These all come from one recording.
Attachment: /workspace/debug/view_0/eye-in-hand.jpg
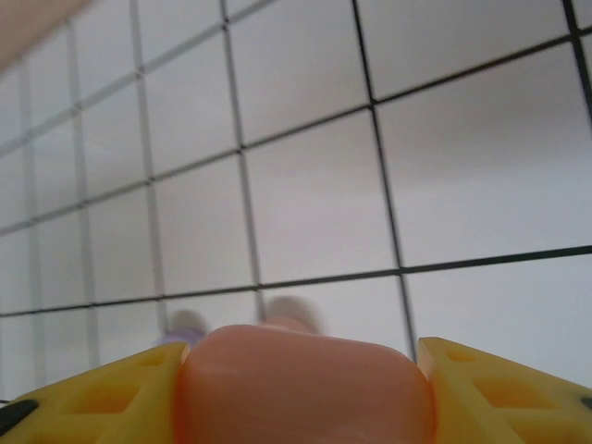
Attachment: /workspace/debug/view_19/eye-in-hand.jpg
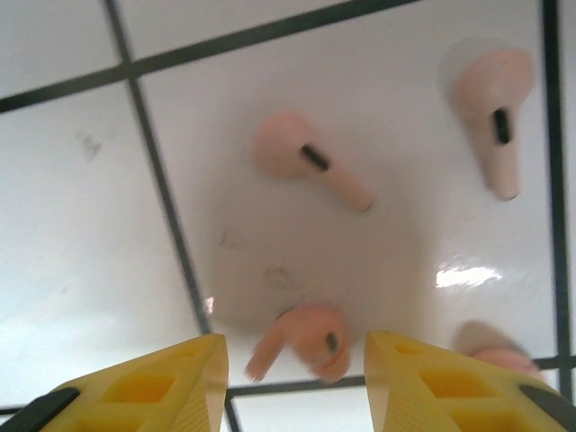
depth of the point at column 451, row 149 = 9 cm
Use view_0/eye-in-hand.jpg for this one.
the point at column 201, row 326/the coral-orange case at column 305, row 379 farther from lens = the point at column 201, row 326
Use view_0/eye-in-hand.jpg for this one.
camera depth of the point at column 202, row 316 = 28 cm
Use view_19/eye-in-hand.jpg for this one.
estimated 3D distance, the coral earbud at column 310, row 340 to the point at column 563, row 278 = 7 cm
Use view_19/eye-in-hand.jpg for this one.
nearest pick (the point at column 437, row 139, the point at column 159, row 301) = the point at column 437, row 139
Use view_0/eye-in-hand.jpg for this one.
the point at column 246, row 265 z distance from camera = 26 cm
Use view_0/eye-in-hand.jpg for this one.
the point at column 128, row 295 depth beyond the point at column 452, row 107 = 13 cm
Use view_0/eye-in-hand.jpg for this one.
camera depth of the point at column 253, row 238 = 26 cm
